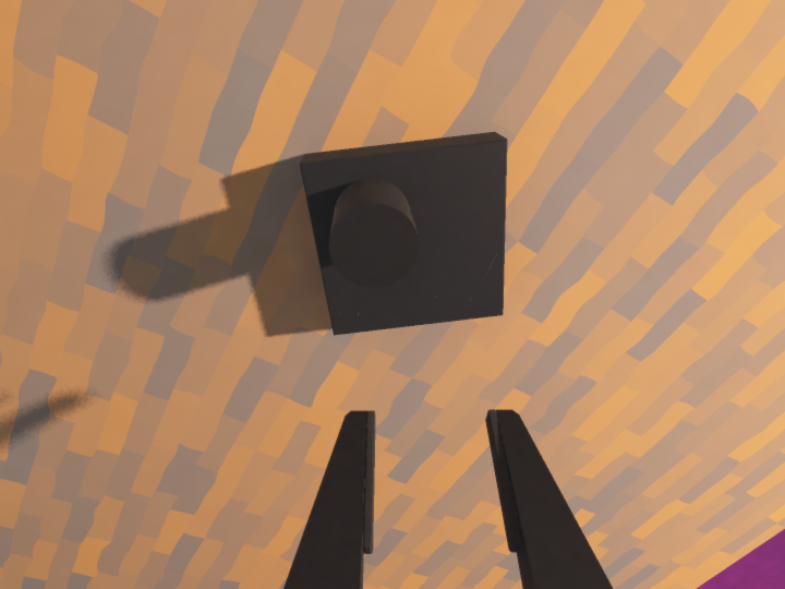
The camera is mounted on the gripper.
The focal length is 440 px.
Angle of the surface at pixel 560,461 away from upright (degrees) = 90
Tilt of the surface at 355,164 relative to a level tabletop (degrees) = 2
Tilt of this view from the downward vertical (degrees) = 29
